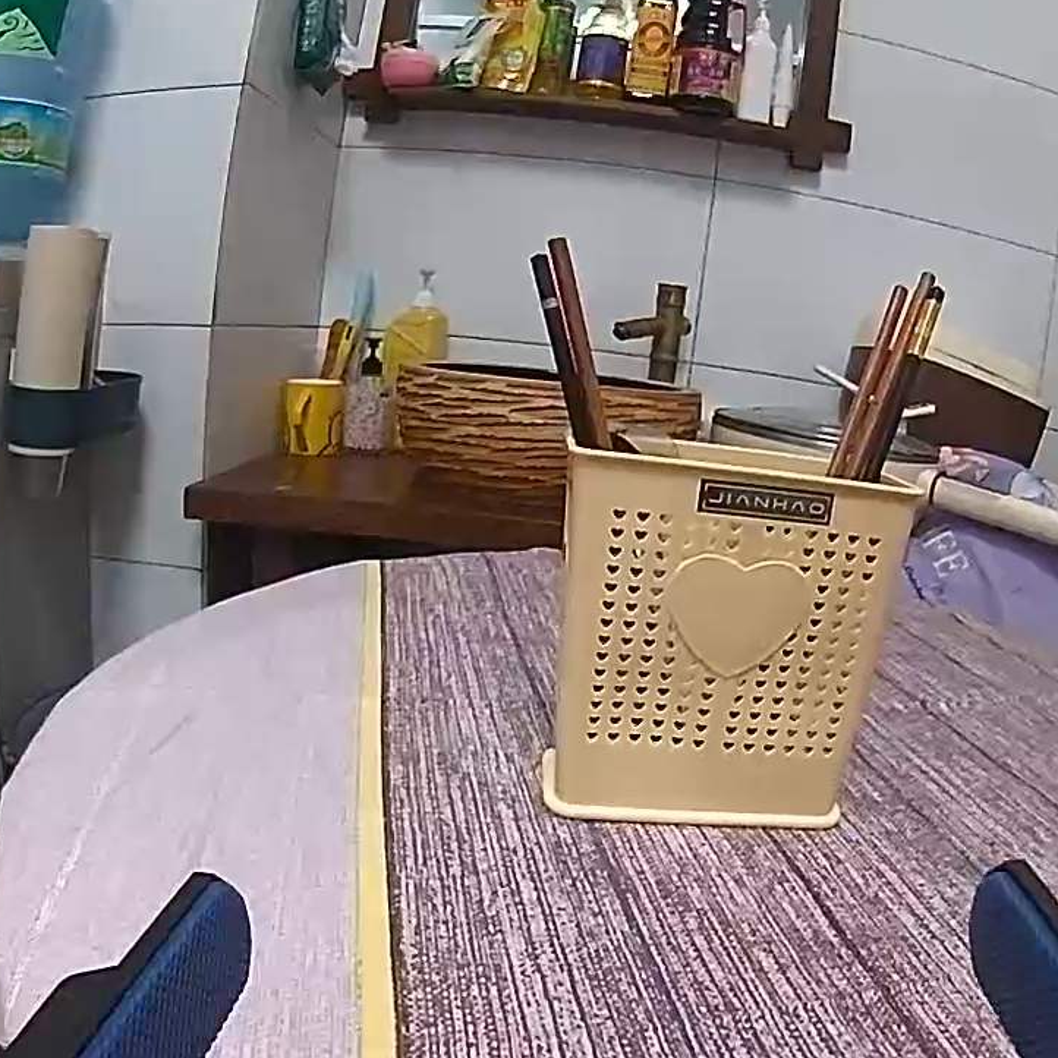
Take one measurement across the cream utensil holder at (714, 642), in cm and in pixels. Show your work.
Physical size ≈ 13.1 cm
Edges: (561, 622), (877, 651)
Size in the image = √((877 - 561)² + (651 - 622)²) = 317 px
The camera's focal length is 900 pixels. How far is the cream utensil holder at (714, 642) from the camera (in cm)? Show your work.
Depth = focal length × physical size / size in the image = 900 × 13.1 / 317 = 37.2 cm
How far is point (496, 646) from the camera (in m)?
0.550
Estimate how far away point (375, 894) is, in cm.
30.3
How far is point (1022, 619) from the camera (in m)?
0.913
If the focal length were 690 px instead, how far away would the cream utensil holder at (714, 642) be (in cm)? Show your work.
Depth = focal length × physical size / size in the image = 690 × 13.1 / 317 = 28.5 cm
